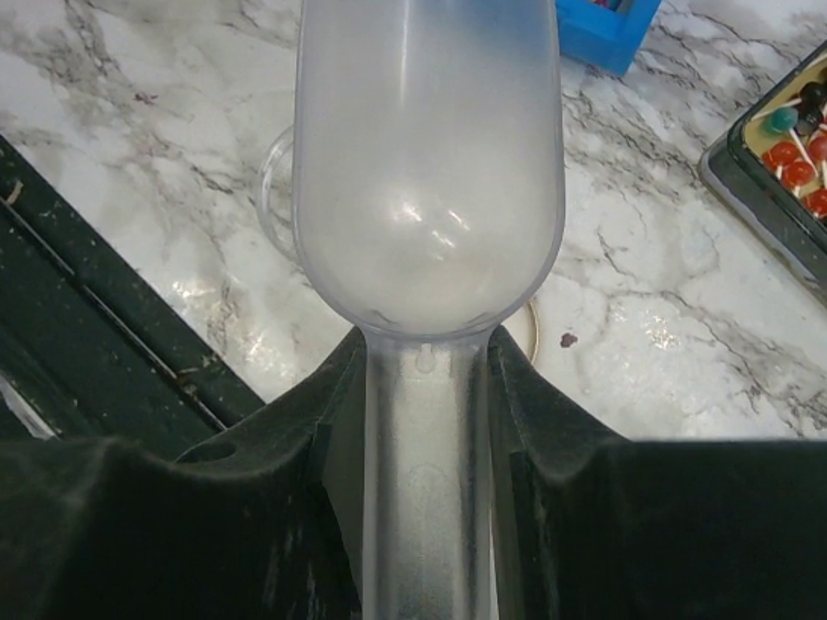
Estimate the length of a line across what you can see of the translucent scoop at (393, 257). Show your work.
Actual size ≈ 5.3 cm
Edges: (300, 257), (555, 257)
Apparent size = 555 - 300 = 255 px
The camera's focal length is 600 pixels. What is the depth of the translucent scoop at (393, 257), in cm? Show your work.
Distance = focal length * actual size / apparent size = 600 * 5.3 / 255 = 12.5 cm
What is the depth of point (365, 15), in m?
0.122
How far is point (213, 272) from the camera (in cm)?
34.1
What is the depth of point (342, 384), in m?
0.102
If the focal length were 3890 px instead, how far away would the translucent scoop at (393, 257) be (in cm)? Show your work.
Distance = focal length * actual size / apparent size = 3890 * 5.3 / 255 = 80.9 cm
